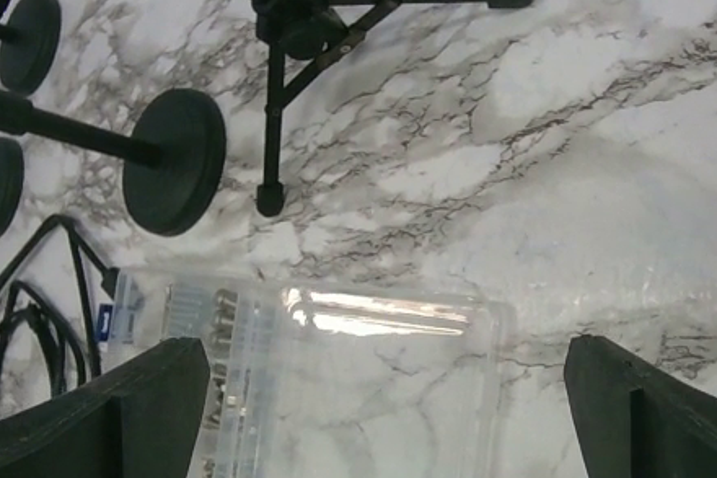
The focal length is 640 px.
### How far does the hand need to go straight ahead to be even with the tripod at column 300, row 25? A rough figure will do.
About 9 inches, forward only.

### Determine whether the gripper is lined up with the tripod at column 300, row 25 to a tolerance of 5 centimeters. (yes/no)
No.

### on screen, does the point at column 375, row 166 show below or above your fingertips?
In the image, the point at column 375, row 166 is above the fingertips.

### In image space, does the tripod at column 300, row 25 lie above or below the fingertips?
In the photo, the tripod at column 300, row 25 is above the fingertips.

